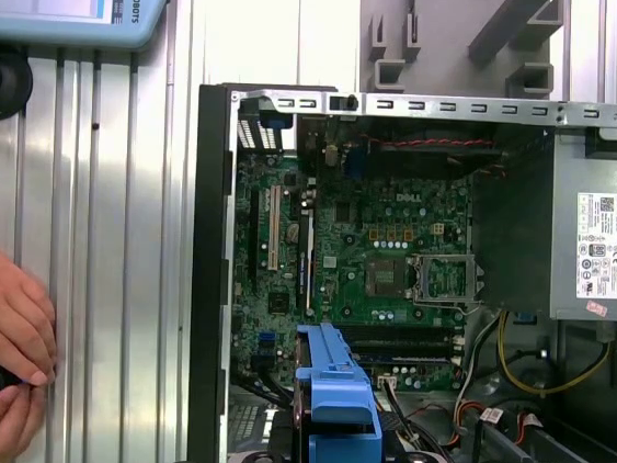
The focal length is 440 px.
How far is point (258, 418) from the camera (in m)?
0.413
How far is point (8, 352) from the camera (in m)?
0.414
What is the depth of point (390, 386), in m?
0.424
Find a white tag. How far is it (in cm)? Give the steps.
Position in the image: (605, 214)
Endpoints: (605, 193), (605, 297)
Apparent span = 297 − 193 = 104 px
True span ≈ 7.7 cm
Distance = focal length × true span / apparent span = 440 × 7.7 / 104 = 32.6 cm
